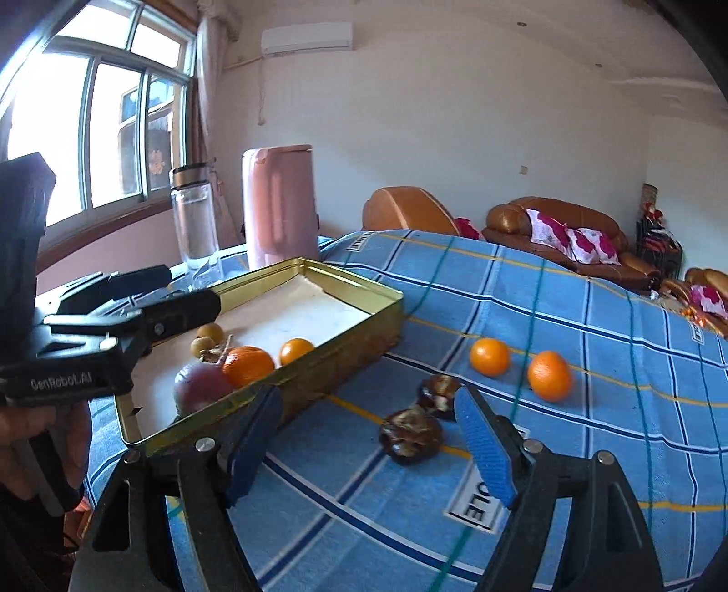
Q1. What's the camera depth reading for the blue checked cloth @ 591,410, in inches?
A1. 7.4

Q2. Guess how far point 559,138 is from the lens. (in inches)
A2. 79.6

Q3. How far away from the viewer does the dark brown fruit @ 411,436 sit, in inches?
A3. 6.5

Q4. Depth comparison between point 543,272 and point 269,142: which is farther?
A4. point 269,142

Q5. Please tell me the depth of point 362,179 as seen from the camera. (in inches)
A5. 89.3

Q6. For this image, determine the depth of point 437,379. (in inches)
A6. 8.5

